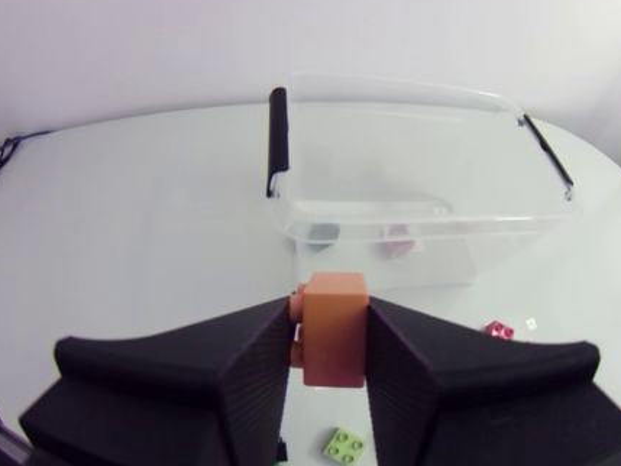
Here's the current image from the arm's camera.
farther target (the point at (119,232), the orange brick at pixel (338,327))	The point at (119,232)
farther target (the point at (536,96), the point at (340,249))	The point at (536,96)
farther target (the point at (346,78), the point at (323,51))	The point at (323,51)
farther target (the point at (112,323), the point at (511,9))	The point at (511,9)
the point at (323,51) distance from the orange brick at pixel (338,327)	51.6 cm
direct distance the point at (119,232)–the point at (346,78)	33.8 cm
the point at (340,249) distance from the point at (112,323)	27.4 cm
